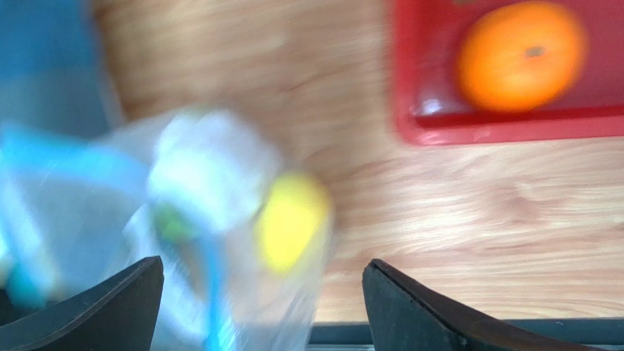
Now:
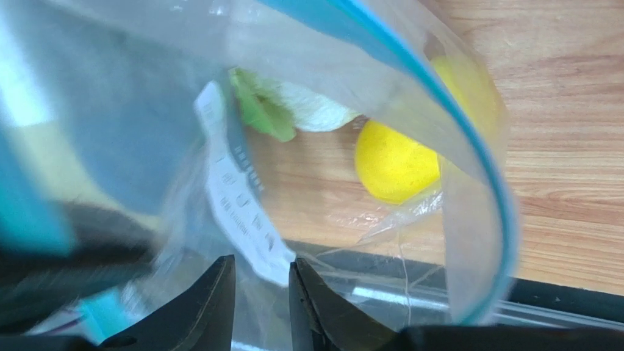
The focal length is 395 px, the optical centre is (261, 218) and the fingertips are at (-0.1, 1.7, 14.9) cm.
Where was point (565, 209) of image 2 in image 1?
[413, 260]
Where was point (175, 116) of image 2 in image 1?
[110, 241]
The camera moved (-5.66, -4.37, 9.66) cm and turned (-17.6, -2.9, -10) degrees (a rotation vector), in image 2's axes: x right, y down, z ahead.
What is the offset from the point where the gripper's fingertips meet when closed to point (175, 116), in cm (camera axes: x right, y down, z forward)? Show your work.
In image 1: (110, 241)
Lens distortion: small
With the camera's turn undone = (110, 241) rotated by (17.6, 2.9, 10) degrees = (136, 93)
Disparity in x = 136 - 175 = -39 px
Pixels from centre = 136 - 261 = -125 px
Depth = (focal length × move right - pixels from centre × move ahead) / disparity = (395 × (-5.66) - (-125) × 9.66) / (-39) = (-2235.7 - (-1207.5)) / (-39) = -1028.2 / (-39) = 26.4 cm
Right of the camera = (x - centre x) × depth / focal length = (175 - 261) × 26.4 / 395 = -5.7 cm
Down from the camera = (y - centre y) × depth / focal length = (116 - 218) × 26.4 / 395 = -6.8 cm
Offset = (right, down, depth) - fingertips = (-5.7, -6.8, 26.4) - (-0.1, 1.7, 14.9) = (-5.6, -8.5, 11.5) cm
Between the fingers? no
